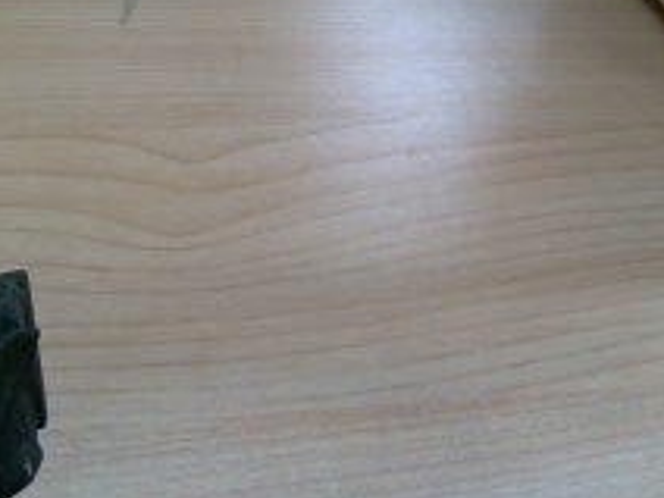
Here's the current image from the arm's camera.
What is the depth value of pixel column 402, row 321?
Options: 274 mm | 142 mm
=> 142 mm
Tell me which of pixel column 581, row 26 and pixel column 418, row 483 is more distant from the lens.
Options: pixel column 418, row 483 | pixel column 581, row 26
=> pixel column 581, row 26
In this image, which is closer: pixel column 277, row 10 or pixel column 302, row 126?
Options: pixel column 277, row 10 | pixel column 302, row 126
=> pixel column 302, row 126
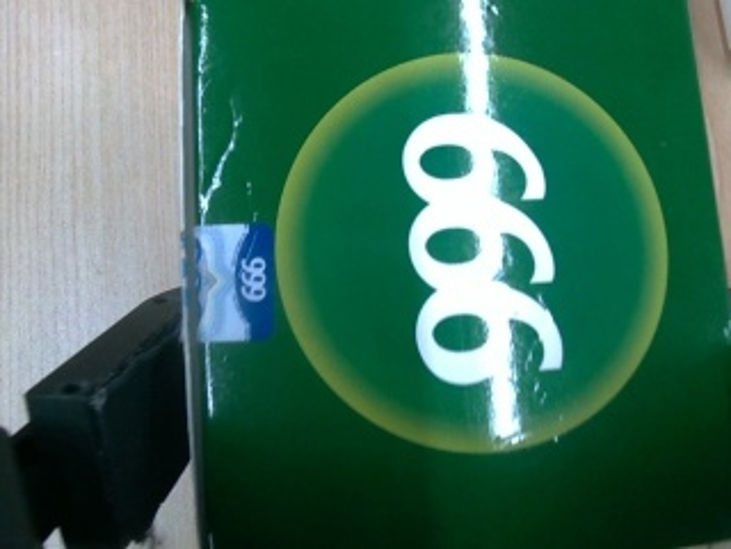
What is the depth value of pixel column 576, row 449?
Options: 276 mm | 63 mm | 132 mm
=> 63 mm
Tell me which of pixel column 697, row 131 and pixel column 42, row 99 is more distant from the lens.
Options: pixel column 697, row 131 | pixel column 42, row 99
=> pixel column 42, row 99
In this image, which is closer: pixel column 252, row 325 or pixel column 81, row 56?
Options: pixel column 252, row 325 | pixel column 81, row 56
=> pixel column 252, row 325
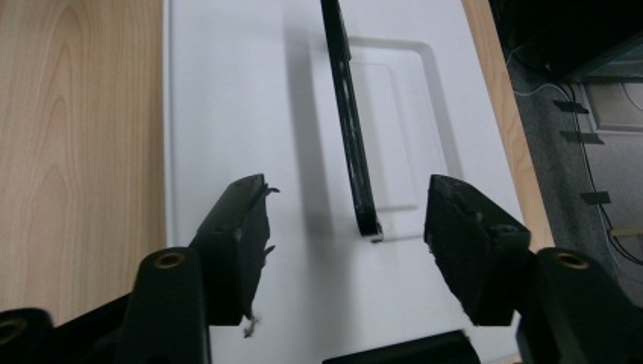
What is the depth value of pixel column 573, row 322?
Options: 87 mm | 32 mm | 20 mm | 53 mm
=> 53 mm
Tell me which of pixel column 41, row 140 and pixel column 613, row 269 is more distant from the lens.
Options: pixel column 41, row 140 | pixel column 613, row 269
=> pixel column 613, row 269
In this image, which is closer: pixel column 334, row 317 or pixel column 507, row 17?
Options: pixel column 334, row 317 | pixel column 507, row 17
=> pixel column 334, row 317
